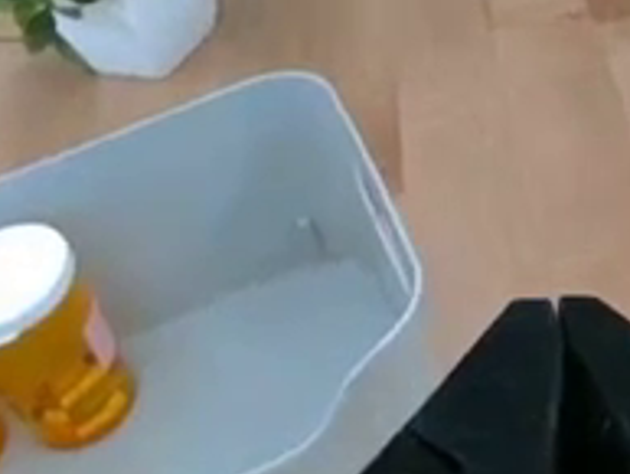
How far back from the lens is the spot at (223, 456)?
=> 343 mm
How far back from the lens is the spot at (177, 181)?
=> 363 mm
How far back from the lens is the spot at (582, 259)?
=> 360 mm
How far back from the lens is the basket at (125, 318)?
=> 390 mm
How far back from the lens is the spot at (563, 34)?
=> 462 mm
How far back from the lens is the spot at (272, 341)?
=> 372 mm
